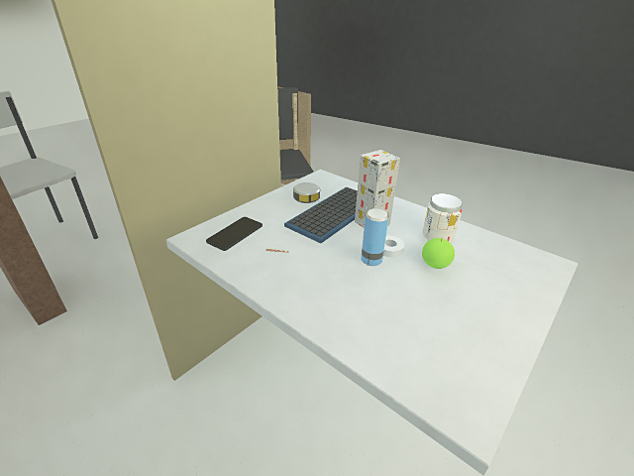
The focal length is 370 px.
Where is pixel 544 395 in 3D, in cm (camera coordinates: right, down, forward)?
(93.1, 64.3, 151.4)

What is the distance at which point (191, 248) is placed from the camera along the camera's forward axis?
0.939 m

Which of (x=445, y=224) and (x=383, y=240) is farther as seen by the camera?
(x=445, y=224)

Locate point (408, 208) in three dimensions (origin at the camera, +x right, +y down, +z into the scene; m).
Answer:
(0.281, -0.090, 1.134)

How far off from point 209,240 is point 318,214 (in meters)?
0.309

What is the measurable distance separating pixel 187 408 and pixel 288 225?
91.5 centimetres

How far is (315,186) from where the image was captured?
3.826 feet

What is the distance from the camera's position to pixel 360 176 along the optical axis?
97.6 cm

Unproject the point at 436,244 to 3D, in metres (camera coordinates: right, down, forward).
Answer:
(0.277, 0.015, 0.859)

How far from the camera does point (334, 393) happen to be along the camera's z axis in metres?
1.501

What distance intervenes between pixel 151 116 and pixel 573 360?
194.9cm

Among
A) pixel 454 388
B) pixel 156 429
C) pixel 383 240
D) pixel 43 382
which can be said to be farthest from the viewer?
pixel 43 382

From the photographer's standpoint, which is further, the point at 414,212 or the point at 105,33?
the point at 414,212

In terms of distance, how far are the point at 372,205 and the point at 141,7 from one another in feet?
2.510

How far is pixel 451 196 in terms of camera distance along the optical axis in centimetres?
96.5

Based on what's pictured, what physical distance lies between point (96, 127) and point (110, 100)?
0.254 feet

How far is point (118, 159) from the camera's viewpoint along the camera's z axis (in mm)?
1019

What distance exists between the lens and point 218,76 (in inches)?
45.54

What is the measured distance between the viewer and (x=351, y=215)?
1.063 meters

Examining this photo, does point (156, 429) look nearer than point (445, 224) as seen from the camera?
No

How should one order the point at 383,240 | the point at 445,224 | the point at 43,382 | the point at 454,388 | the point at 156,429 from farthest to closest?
1. the point at 43,382
2. the point at 156,429
3. the point at 445,224
4. the point at 383,240
5. the point at 454,388

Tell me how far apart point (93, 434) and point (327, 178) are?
4.123ft

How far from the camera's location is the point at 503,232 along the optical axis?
8.326 ft
